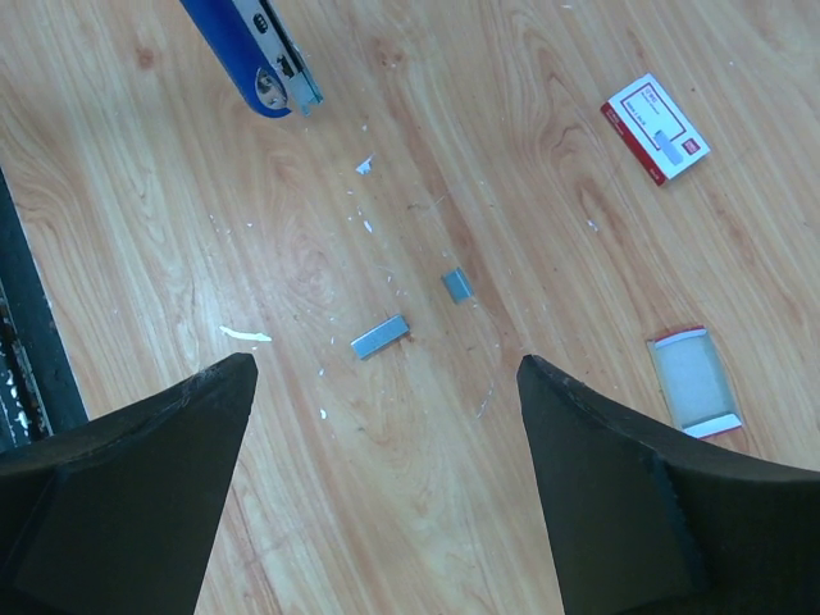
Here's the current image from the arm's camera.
### Left or right: where is the red-and-white box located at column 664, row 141 relative to the jaws?
[a] left
[b] right
b

### Relative to where the hand is now, is the stapler left or right?
[a] left
[b] right
a

### tcp to the red-and-white box along the approach axis, how far
[a] 42.5 cm
[b] 22.0 cm
b

